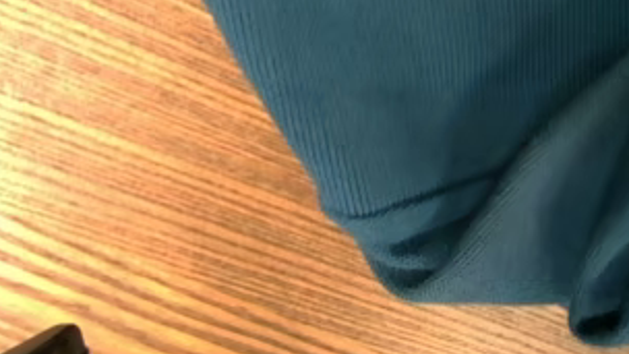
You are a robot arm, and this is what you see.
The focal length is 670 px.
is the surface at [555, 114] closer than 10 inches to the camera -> yes
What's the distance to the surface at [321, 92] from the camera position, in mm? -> 159 millimetres
